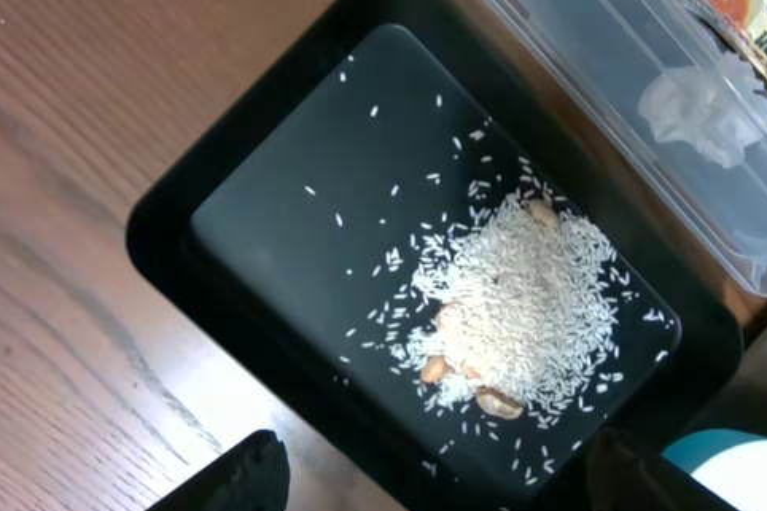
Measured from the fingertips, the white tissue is 21.4 centimetres away.
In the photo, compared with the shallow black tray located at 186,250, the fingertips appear lower.
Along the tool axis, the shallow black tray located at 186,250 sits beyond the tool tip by 17.8 centimetres.
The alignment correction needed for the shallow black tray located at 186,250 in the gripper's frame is 12.9 centimetres to the left and 3.6 centimetres down.
